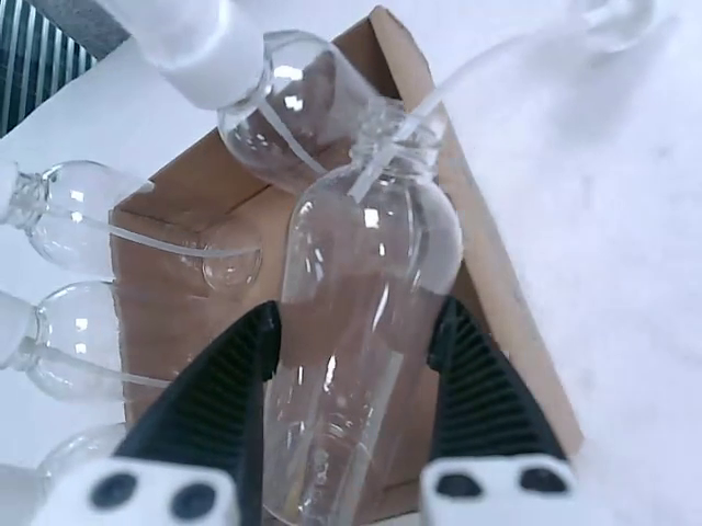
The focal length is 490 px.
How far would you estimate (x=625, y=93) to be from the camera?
178 millimetres

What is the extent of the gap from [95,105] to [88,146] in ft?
0.108

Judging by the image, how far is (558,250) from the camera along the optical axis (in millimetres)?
178

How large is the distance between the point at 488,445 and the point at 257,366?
51mm

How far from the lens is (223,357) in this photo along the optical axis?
0.106 meters

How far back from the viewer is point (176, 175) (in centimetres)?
21.9

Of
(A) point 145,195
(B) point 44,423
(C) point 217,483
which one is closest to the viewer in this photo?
(C) point 217,483

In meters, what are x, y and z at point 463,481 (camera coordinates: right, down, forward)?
(0.016, 0.034, 0.077)

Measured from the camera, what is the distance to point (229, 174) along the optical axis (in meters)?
0.233

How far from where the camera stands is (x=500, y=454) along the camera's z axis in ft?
0.277

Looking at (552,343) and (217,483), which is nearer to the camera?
(217,483)

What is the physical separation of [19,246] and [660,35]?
1.442 feet

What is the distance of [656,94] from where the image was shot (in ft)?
0.565

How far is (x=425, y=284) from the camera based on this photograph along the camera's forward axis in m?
0.124

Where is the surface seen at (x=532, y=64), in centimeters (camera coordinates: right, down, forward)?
(6.8, -8.0, 19.8)

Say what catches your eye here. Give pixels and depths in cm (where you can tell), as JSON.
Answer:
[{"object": "uncapped bottle", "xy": [369, 252], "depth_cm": 12.2}, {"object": "capped bottle", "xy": [281, 119]}, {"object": "cardboard box", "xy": [182, 295]}, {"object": "thin tube", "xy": [429, 101]}]

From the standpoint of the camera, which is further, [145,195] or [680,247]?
[145,195]

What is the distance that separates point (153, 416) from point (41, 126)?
1.415 feet
